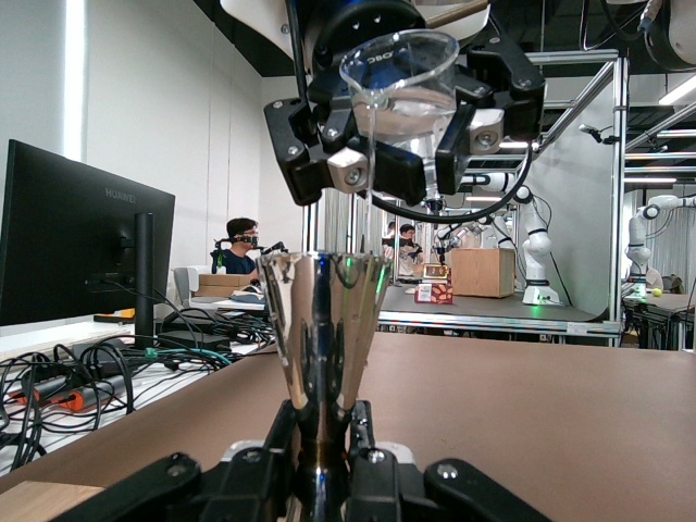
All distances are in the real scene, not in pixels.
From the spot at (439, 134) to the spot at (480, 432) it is 507 millimeters.
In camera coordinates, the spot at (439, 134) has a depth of 208 millimeters.
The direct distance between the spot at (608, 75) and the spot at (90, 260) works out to 2234 millimeters.
